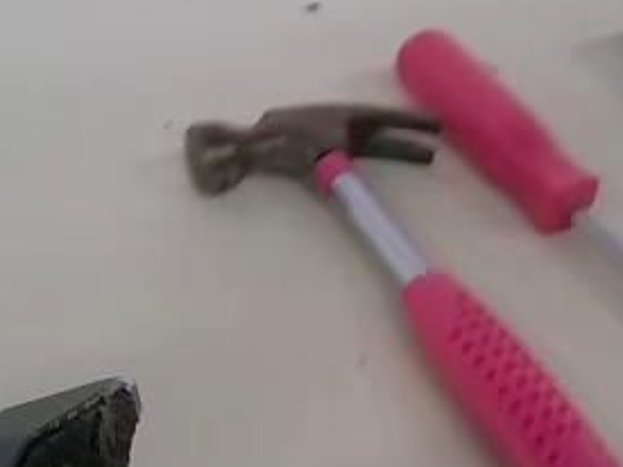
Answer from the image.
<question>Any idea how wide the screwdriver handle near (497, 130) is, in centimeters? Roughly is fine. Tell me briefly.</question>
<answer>The true width of the screwdriver handle near (497, 130) is 2 centimeters.</answer>
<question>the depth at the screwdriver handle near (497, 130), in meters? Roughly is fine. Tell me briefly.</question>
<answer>The screwdriver handle near (497, 130) lies at roughly 0.26 meters from the camera.</answer>
